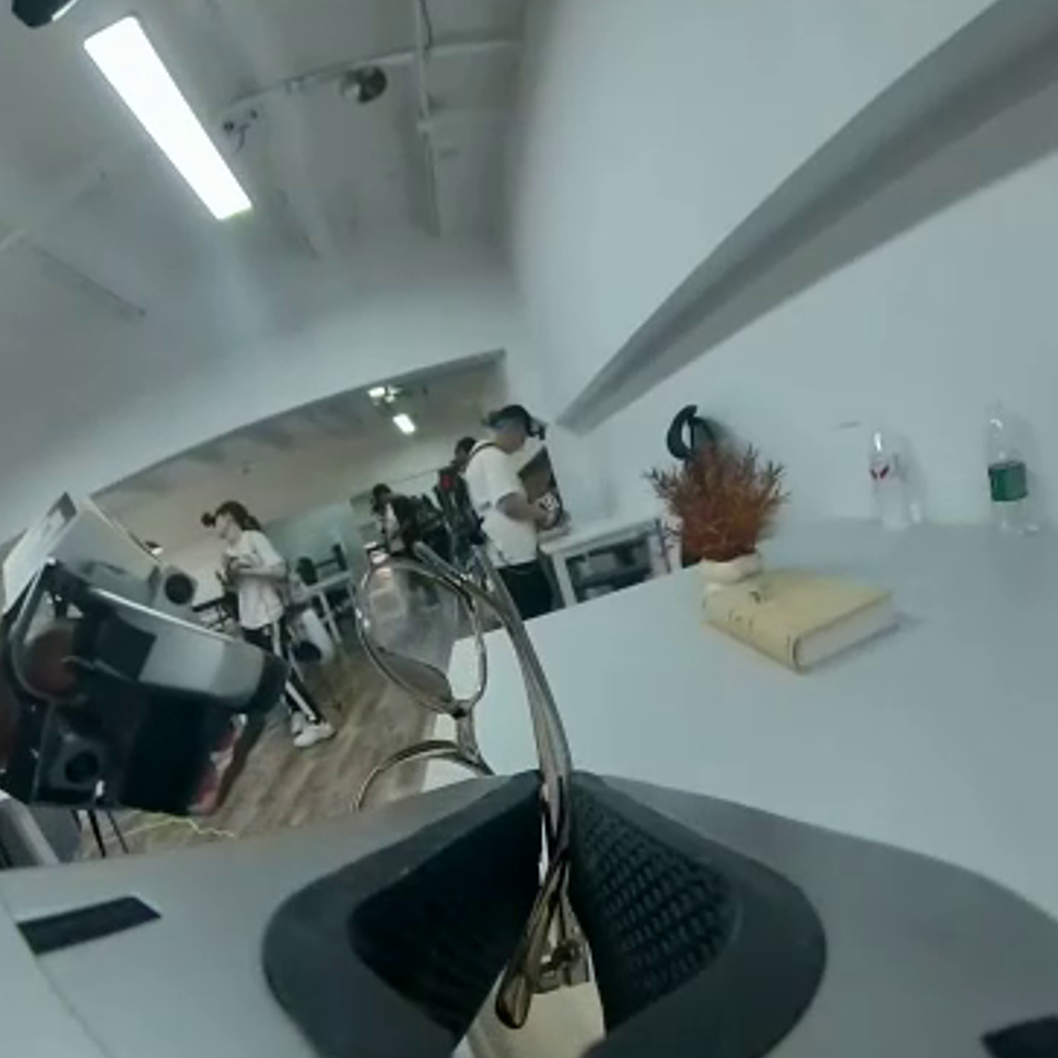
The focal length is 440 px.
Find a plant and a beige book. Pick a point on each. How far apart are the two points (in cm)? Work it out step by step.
Plant: pixel (724, 499), depth: about 61.3 cm
Beige book: pixel (797, 619), depth: about 46.2 cm
Gap in the image plane: about 15.8 cm
Depth gap = 61.3 - 46.2 = 15.1 cm
Total distance = sqrt(gap in the image plane^2 + depth gap^2) = sqrt(15.8^2 + 15.1^2) = 21.9 cm
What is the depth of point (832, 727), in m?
0.331
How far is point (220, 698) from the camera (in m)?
0.131
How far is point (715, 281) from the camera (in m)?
1.100
